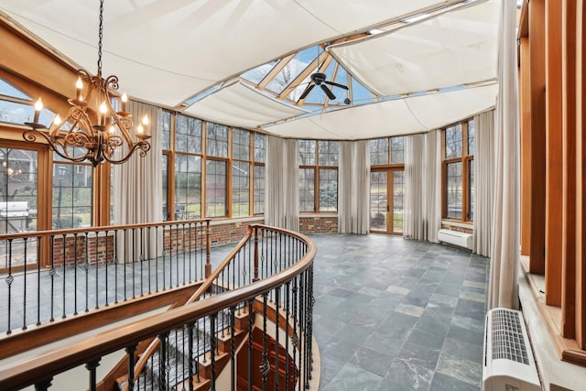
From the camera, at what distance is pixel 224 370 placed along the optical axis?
11.2ft

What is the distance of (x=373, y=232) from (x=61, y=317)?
24.2ft

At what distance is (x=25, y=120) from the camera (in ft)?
14.2

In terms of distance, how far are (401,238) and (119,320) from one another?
6740 millimetres

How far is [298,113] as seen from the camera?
5629 millimetres

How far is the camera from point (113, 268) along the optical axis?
466cm

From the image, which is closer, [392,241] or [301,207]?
[392,241]

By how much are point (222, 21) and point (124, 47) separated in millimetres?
1291

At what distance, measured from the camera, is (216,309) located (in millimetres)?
1001

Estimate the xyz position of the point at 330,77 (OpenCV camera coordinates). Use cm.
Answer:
(91, -289, 653)

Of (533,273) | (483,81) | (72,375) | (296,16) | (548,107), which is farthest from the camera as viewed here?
(483,81)

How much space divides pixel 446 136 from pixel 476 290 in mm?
4523

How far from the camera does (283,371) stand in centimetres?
326

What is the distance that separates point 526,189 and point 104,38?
4391mm

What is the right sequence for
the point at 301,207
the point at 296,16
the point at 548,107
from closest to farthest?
the point at 548,107
the point at 296,16
the point at 301,207

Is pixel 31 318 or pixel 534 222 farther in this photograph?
pixel 31 318

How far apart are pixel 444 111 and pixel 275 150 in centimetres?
438

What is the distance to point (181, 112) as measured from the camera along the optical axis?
5.70 meters

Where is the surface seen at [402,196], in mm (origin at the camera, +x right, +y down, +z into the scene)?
(3253, 27, 7918)

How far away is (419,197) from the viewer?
24.0 ft

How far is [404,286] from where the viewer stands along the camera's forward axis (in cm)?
379

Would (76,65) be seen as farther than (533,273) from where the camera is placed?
Yes

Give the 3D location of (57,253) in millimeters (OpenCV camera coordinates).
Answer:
(-4084, 999, 4613)
